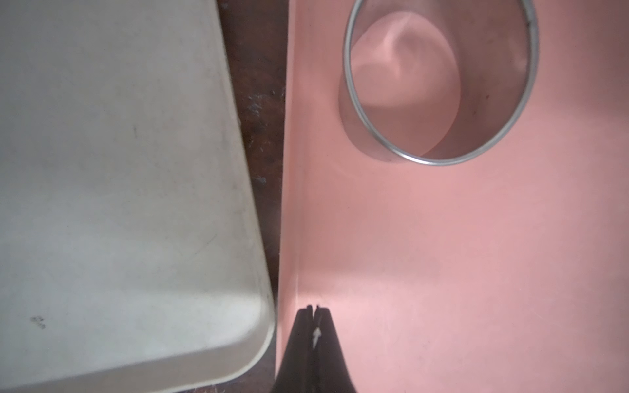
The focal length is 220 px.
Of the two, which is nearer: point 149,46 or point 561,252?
point 149,46

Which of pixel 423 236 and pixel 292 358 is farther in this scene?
pixel 423 236

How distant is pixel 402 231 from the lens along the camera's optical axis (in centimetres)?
12.0

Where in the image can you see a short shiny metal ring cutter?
(439, 81)

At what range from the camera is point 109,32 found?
102 mm

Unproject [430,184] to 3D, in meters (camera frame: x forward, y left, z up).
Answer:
(0.117, -0.063, 0.005)

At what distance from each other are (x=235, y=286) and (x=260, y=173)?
59 mm

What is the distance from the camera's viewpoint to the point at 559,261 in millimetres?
126

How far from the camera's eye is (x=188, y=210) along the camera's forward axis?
4.47 inches

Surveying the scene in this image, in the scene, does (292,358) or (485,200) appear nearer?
(292,358)

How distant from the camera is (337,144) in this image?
0.112 metres

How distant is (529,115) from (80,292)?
252mm

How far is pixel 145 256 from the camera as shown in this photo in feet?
0.380

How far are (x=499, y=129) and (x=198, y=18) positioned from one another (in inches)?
5.30

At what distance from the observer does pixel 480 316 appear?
0.421ft

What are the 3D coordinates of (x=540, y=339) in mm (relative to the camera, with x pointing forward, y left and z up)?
(132, -137, -81)

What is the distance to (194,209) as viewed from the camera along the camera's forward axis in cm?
11.4

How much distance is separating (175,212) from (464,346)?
179 mm
